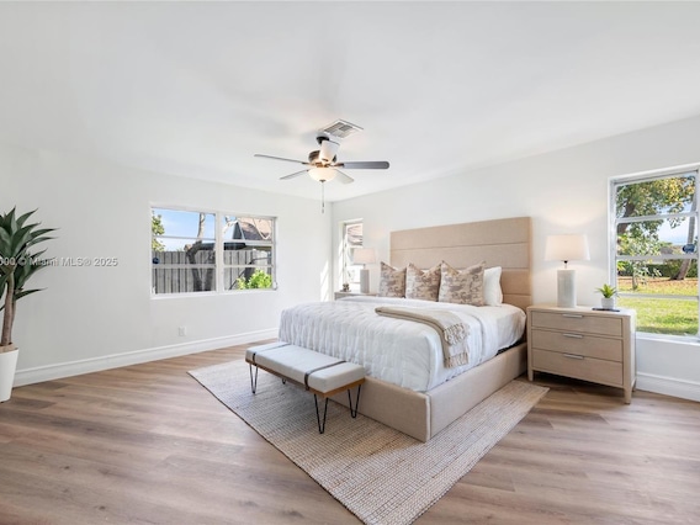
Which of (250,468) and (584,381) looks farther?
(584,381)

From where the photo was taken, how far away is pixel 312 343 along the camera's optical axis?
9.93ft

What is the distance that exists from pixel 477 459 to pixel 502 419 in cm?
60

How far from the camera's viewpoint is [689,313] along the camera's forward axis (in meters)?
2.87

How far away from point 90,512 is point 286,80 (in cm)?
268

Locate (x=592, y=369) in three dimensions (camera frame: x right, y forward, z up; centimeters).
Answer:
(215, 279, -95)

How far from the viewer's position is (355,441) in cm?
215

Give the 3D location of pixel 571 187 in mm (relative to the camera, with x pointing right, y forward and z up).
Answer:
(2404, 3413, 808)

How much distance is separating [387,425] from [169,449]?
148 cm

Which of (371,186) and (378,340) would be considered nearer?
(378,340)

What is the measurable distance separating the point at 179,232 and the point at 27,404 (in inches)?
95.5

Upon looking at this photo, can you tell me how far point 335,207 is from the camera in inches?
245

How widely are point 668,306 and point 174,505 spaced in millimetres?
4228

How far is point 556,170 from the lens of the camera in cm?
350

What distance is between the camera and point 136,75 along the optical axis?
213 cm

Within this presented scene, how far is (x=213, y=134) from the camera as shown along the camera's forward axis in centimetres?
309

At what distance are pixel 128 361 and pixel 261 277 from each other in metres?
2.13

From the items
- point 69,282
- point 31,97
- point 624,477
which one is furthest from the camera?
point 69,282

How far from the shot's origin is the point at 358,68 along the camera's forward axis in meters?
2.04

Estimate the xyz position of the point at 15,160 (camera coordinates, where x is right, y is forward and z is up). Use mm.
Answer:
(-3425, 3296, 1041)

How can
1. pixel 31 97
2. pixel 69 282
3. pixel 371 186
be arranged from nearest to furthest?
pixel 31 97 → pixel 69 282 → pixel 371 186

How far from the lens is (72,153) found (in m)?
3.55

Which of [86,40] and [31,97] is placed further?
[31,97]
